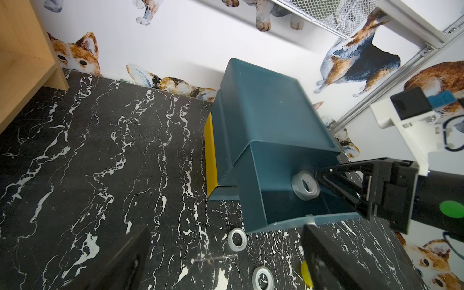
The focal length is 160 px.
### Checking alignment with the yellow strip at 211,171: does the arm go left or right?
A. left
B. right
A

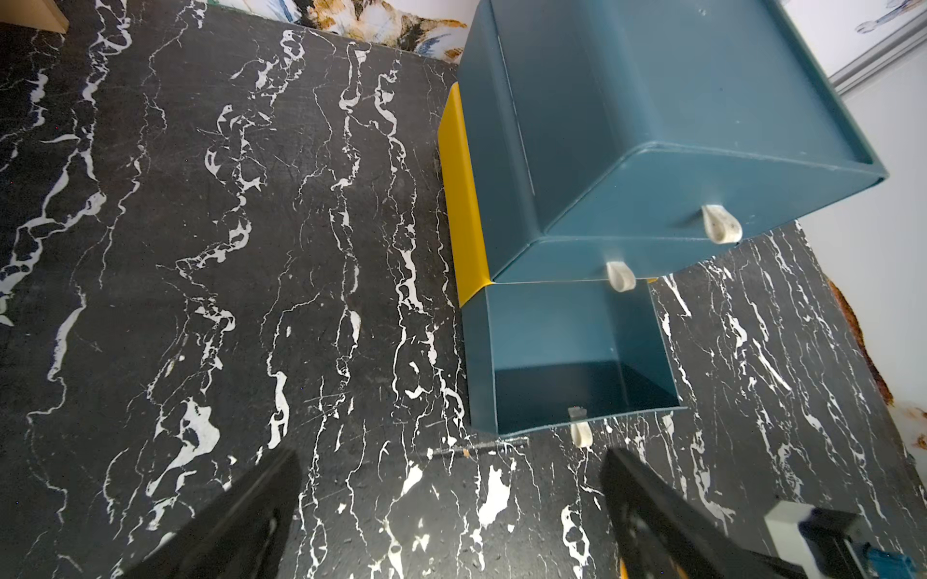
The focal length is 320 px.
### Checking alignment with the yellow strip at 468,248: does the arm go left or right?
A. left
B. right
B

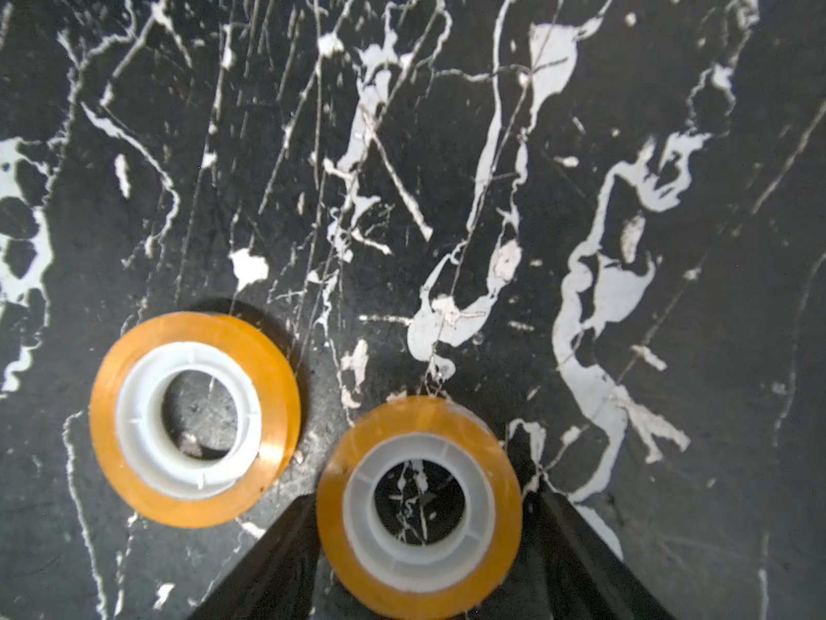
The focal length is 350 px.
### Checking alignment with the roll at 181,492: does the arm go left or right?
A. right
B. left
B

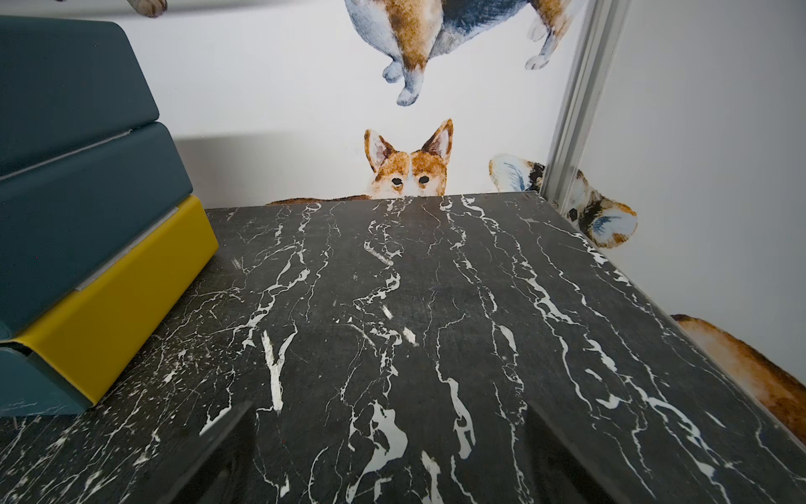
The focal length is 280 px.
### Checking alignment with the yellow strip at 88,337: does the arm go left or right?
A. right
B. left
B

